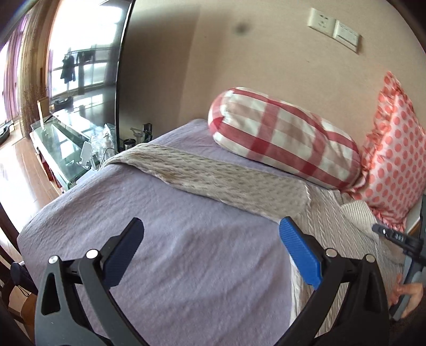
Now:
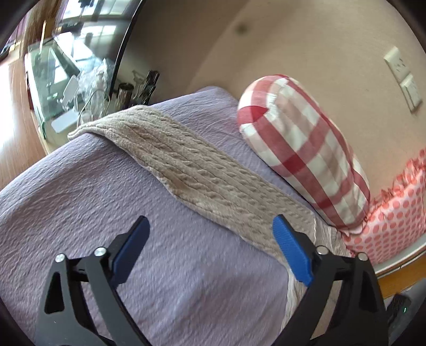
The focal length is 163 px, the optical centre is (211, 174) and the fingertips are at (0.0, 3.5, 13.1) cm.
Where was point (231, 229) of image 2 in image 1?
[211, 196]
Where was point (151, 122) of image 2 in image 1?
[148, 149]
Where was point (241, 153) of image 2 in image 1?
[219, 154]
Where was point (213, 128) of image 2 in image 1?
[194, 144]
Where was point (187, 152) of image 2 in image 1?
[174, 160]
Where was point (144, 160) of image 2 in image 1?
[146, 167]
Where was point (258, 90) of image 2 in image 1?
[214, 107]
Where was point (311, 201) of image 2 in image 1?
[295, 172]
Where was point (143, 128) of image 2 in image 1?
[143, 153]
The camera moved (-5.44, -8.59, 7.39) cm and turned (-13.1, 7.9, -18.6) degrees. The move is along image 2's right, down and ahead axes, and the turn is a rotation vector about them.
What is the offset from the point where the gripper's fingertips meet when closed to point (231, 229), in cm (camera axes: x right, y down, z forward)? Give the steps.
Same point in image 1: (211, 196)
Lens distortion: small
Corrected for the turn = (211, 196) rotated by (13.1, -7.9, 18.6) degrees = (188, 154)
Parallax in y = 154 − 229 = -75 px
Pixels from centre = 154 − 174 = -20 px
Depth = (focal length × move down − pixels from centre × move ahead) / parallax = (163 × (-8.59) − (-20) × 7.39) / (-75) = (-1400.17 − (-147.8)) / (-75) = -1252.37 / (-75) = 16.7 cm
Right of the camera ≈ 2.2 cm
Down from the camera ≈ 5.9 cm
Offset = (right, down, depth) − fingertips = (2.2, 5.9, 16.7) − (0.0, 3.5, 13.1) = (2.2, 2.4, 3.6) cm
Between the fingers? no
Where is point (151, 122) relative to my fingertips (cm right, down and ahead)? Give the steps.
Same point in image 1: (148, 149)
Lens distortion: small
Corrected for the turn = (148, 149) rotated by (13.1, -7.9, 18.6) degrees = (134, 80)
Parallax in y = 80 − 122 = -42 px
Pixels from centre = 80 − 174 = -94 px
Depth = (focal length × move down − pixels from centre × move ahead) / parallax = (163 × (-8.59) − (-94) × 7.39) / (-42) = (-1400.17 − (-694.66)) / (-42) = -705.51 / (-42) = 16.8 cm
Right of the camera ≈ -6.7 cm
Down from the camera ≈ -5.8 cm
Offset = (right, down, depth) − fingertips = (-6.7, -5.8, 16.8) − (0.0, 3.5, 13.1) = (-6.7, -9.3, 3.7) cm
Between the fingers? no
